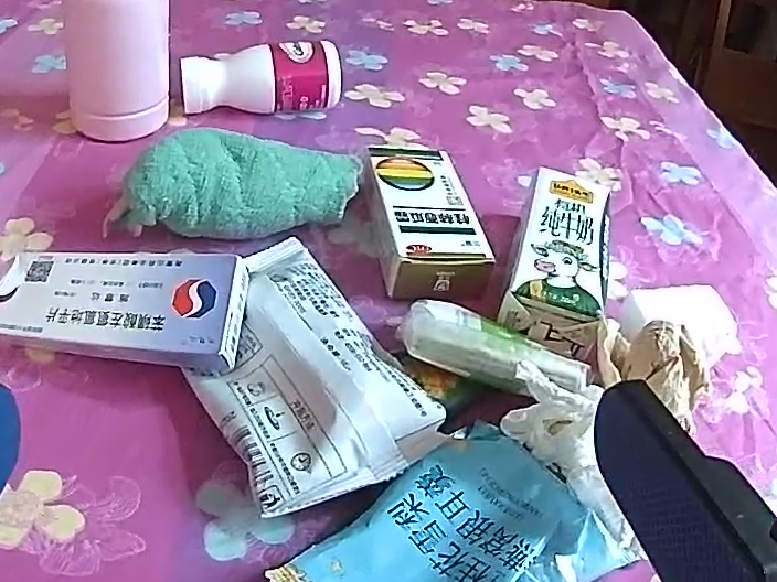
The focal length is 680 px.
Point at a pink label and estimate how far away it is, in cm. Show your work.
Position in the image: (300, 68)
Edges: (298, 42), (303, 110)
Size in pixels = sqrt((303 - 298)**2 + (110 - 42)**2) = 68 px
Real size ~ 4.7 cm
Distance = focal length * real size / size in pixels = 680 * 4.7 / 68 = 47.0 cm
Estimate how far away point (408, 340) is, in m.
0.267
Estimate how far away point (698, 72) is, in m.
1.317
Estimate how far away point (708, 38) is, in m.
1.280
